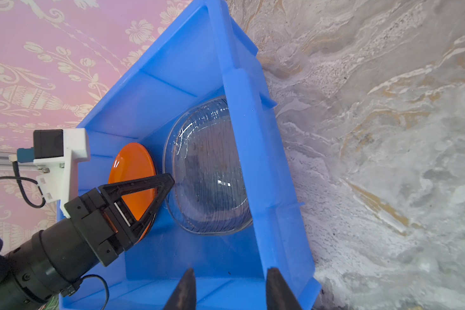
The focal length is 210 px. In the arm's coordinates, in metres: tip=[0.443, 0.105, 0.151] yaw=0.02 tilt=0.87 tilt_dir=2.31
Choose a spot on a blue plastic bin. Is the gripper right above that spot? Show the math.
Blue plastic bin: at (253, 138)
Where the gripper would land: (266, 259)
Gap right in the image ≈ -0.007 m
Gap up in the image ≈ 0.068 m
Image right, in the arm's axes = (cos(yaw), sin(yaw)) = (cos(0.02), sin(0.02)) = (1.000, 0.020)
Image up, in the arm's axes = (-sin(yaw), cos(yaw)) = (-0.020, 1.000)
Move = gap right × image right + gap up × image up = -0.007 × (1.000, 0.020) + 0.068 × (-0.020, 1.000) = (-0.008, 0.068) m
Target = tip + move = (0.443, 0.105) + (-0.008, 0.068) = (0.435, 0.173) m
Distance to move = √((-0.008)² + 0.068²) = 0.068 m
Lined up (within 0.02 m)? 0.068 ≥ 0.02, so no
